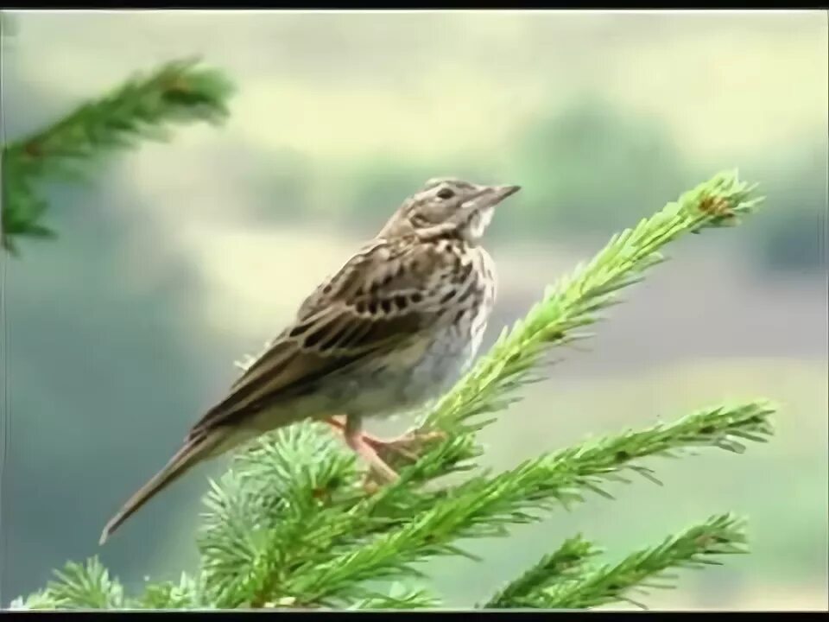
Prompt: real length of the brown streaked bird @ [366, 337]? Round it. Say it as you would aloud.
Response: fourteen centimetres

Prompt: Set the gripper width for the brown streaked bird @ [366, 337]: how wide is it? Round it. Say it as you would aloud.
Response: four centimetres

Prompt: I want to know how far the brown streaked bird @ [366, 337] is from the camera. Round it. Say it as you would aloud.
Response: forty-four centimetres

